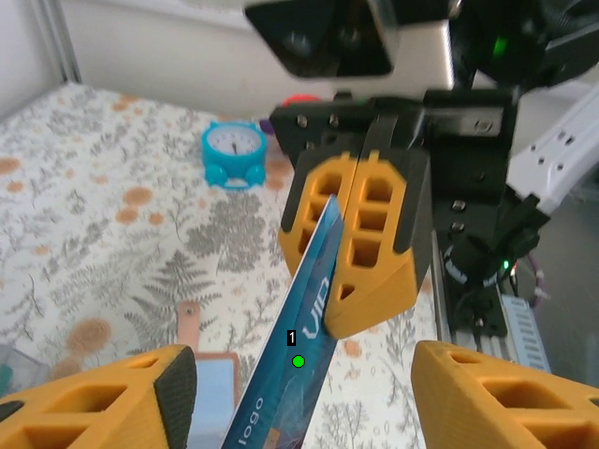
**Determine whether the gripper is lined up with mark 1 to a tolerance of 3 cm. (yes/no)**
yes

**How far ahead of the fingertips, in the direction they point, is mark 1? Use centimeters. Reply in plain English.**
Still 1.2 cm.

